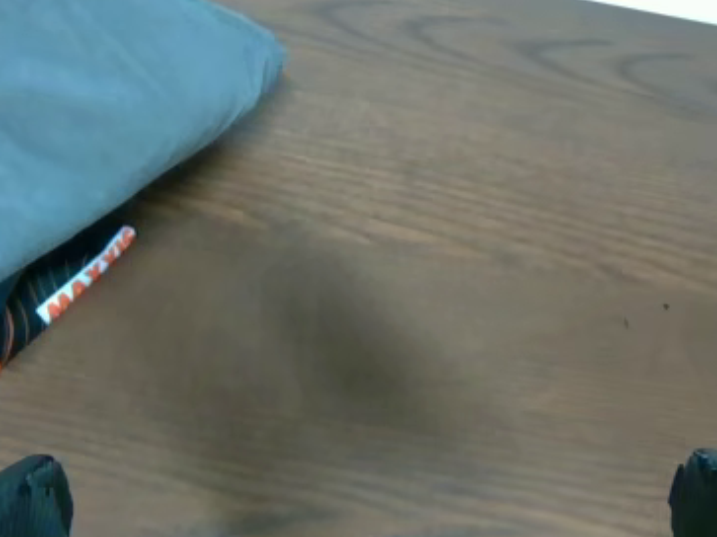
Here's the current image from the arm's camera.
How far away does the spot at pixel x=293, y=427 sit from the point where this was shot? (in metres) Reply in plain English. Looking through the camera, the spot at pixel x=293, y=427 is about 0.374 m away.
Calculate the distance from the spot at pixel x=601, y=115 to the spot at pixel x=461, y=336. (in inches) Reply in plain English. Straight-line distance, the spot at pixel x=601, y=115 to the spot at pixel x=461, y=336: 10.6 in.
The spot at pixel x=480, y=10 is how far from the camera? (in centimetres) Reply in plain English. Seen from the camera, the spot at pixel x=480, y=10 lies at a depth of 61.3 cm.
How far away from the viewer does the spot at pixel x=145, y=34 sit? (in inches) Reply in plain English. Seen from the camera, the spot at pixel x=145, y=34 lies at a depth of 14.7 in.
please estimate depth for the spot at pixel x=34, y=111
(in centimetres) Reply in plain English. From the viewpoint of this photo, the spot at pixel x=34, y=111 is 31.6 cm away.
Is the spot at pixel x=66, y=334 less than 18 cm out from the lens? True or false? False
